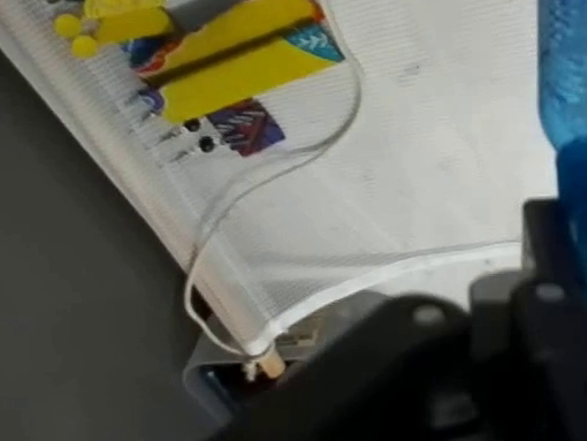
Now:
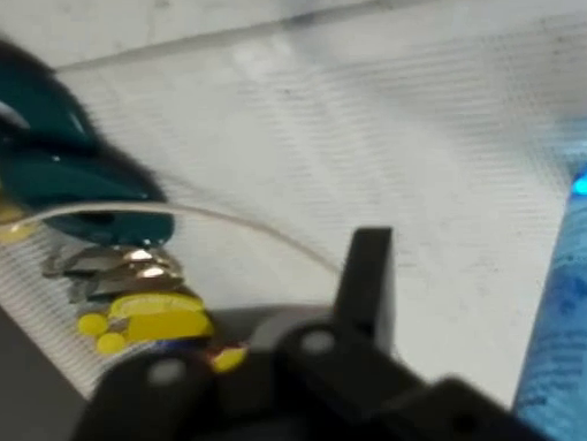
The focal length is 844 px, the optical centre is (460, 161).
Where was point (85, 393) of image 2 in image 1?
[58, 100]
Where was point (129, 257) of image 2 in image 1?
out of view
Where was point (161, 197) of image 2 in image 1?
out of view
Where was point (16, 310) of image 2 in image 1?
out of view
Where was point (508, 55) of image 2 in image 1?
out of view
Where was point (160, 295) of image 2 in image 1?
out of view
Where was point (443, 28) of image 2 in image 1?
out of view
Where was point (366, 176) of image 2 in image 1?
out of view
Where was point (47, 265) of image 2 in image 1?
out of view
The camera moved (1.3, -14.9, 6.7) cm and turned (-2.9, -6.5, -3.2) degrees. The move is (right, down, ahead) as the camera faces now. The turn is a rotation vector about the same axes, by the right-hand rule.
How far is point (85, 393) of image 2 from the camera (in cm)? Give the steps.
Match in image 1: (58, 100)
Lens distortion: small
Corrected for the turn = (58, 100) rotated by (2.9, 6.5, 3.2) degrees = (173, 42)
Disparity in y = 42 - 393 = -351 px
Pixels from centre = 42 - 161 = -119 px
Depth = (focal length × move down - pixels from centre × move ahead) / disparity = (844 × (-14.9) - (-119) × 6.7) / (-351) = (-12575.6 - (-797.3)) / (-351) = -11778.3 / (-351) = 33.6 cm
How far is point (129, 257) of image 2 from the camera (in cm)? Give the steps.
Match in image 1: out of view, so can't triangulate
Depth by eye ≈ 29.2 cm
